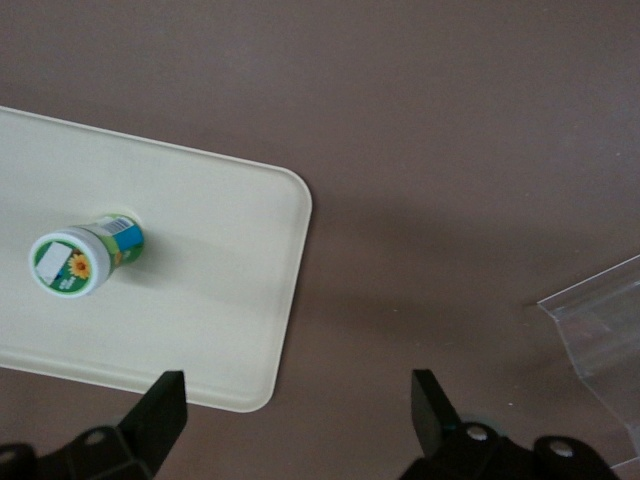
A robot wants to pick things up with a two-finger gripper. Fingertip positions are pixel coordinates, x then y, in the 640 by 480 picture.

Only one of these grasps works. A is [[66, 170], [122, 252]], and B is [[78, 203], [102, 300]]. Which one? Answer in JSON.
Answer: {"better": "B", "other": "finger_hits_object"}

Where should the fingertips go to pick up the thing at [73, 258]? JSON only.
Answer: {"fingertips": [[61, 214], [113, 293]]}

